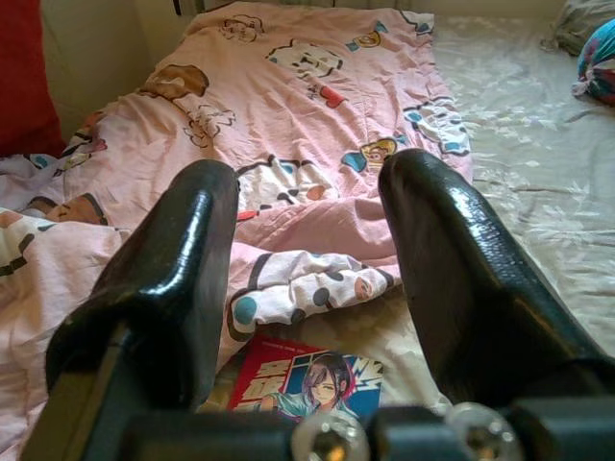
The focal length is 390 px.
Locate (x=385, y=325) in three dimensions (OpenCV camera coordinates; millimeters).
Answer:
(98, 120, 460)

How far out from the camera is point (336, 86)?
858 mm

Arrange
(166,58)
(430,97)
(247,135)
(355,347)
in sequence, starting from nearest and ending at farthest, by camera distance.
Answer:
1. (355,347)
2. (247,135)
3. (430,97)
4. (166,58)

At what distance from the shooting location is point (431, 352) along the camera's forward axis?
0.079 meters

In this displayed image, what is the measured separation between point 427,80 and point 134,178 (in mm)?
677

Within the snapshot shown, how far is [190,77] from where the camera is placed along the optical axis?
2.860 feet

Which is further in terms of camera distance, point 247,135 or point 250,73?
point 250,73

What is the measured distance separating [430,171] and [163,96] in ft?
2.774

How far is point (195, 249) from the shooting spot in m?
0.062

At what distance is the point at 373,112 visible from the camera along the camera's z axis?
0.784m

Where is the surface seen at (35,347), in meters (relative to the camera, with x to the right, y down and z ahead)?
(-0.261, 0.119, 0.375)

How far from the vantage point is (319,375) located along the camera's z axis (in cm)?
40.7

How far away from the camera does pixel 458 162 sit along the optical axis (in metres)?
0.666

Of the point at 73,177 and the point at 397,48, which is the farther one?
the point at 397,48

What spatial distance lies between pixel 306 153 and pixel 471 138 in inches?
13.33

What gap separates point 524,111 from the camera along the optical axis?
0.824 m

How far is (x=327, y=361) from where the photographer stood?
16.41 inches

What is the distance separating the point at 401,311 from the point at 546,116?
2.022 ft

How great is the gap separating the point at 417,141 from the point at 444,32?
62.6 centimetres

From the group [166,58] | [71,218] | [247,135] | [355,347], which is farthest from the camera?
[166,58]

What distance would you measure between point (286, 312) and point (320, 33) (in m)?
0.923

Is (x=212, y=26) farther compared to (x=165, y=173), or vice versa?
(x=212, y=26)

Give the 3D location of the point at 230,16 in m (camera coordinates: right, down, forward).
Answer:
(-0.209, -0.594, 1.092)
